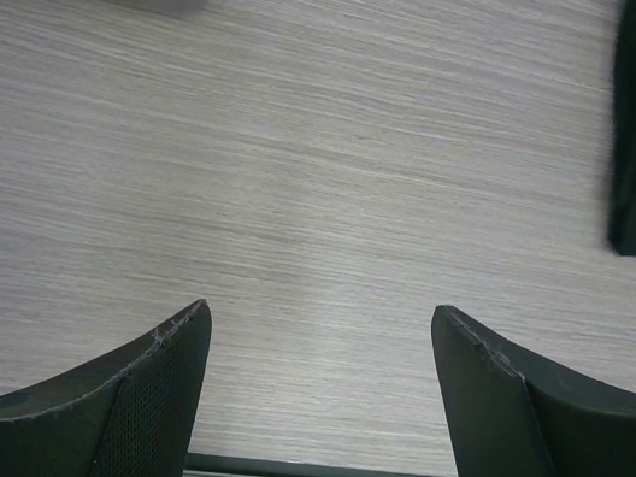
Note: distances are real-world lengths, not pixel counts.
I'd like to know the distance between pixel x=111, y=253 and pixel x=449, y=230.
roughly 24.7 centimetres
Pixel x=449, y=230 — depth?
That's 36.4 centimetres.
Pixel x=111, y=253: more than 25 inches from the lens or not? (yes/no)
No.
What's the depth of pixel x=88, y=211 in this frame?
Its depth is about 32.8 centimetres.
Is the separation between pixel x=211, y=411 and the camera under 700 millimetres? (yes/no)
Yes.
